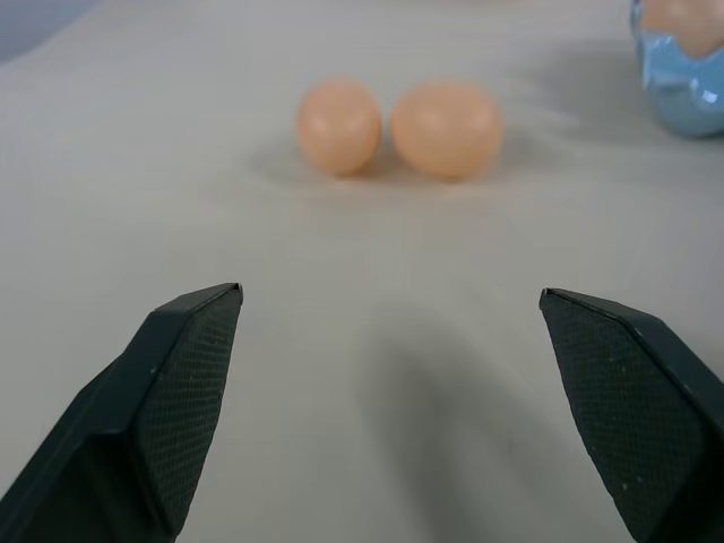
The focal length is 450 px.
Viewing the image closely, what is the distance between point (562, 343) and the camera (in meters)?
0.094

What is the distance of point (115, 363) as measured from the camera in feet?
0.215

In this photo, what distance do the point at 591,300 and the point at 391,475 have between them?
0.066 metres

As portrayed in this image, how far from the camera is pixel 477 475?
113 millimetres

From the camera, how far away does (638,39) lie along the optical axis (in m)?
0.224

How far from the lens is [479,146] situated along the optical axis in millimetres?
182

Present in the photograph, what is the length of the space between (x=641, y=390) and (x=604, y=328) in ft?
0.043

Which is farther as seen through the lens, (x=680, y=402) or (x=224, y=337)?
(x=224, y=337)

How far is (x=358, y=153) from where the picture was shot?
0.648 ft

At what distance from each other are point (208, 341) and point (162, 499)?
0.027 m

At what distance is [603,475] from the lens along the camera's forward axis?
76mm

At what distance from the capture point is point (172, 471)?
0.066 meters

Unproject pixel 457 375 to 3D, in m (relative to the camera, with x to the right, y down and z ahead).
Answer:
(0.028, 0.030, 0.133)

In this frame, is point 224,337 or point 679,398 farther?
point 224,337

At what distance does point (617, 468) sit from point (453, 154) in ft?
0.455

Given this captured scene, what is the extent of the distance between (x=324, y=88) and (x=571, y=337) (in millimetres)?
159

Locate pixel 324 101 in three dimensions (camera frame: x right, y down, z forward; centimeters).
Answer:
(-1.7, -7.7, 19.8)

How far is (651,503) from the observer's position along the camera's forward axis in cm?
6.5

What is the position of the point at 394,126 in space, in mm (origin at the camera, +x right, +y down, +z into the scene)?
(14, -66, 200)

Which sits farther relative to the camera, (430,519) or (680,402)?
(430,519)

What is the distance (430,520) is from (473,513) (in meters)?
0.010
